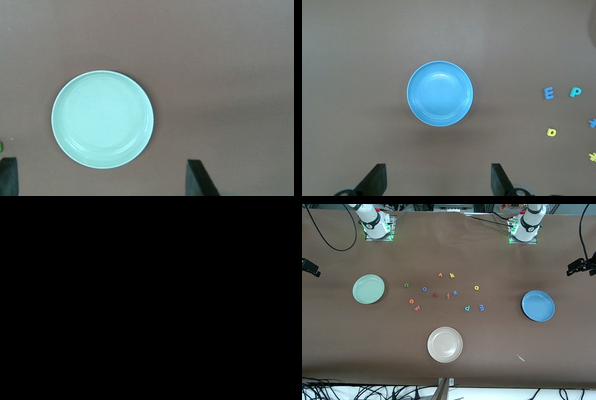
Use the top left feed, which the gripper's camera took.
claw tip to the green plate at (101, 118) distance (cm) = 41.5
